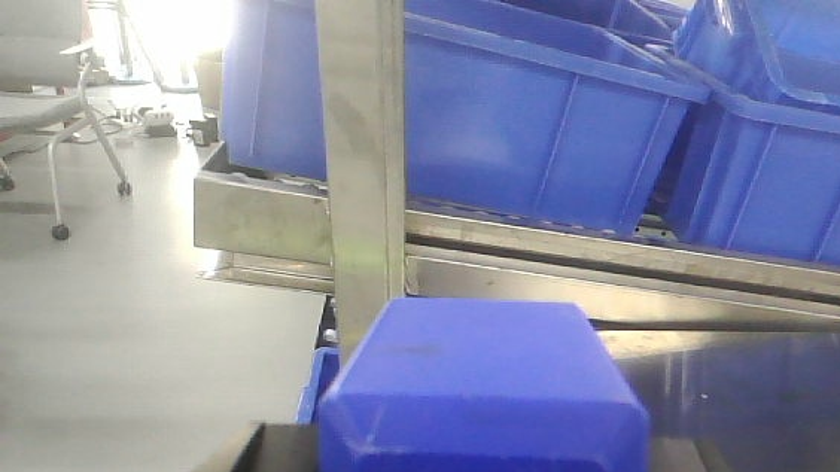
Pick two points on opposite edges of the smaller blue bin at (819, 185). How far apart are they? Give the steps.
Actual size ≈ 15.2 cm
Edges: (806, 260), (832, 115)
Size in pixels = √((832 - 806)² + (260 - 115)²) = 147 px
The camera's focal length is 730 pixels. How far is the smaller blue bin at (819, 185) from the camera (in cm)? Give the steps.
Depth = focal length × actual size / size in pixels = 730 × 15.2 / 147 = 75.5 cm
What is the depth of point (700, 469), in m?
0.104
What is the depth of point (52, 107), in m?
2.486
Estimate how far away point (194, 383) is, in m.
1.796
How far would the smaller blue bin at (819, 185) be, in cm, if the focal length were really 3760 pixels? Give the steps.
Depth = focal length × actual size / size in pixels = 3760 × 15.2 / 147 = 388.8 cm
